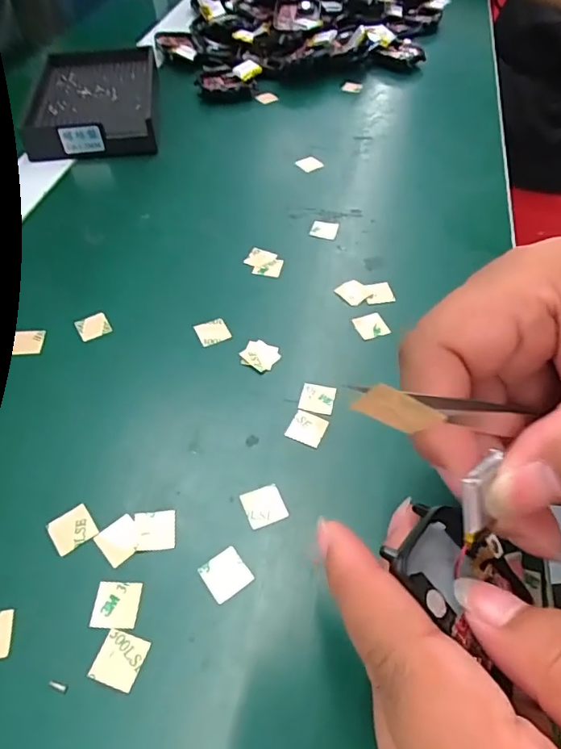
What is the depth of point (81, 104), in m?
0.391
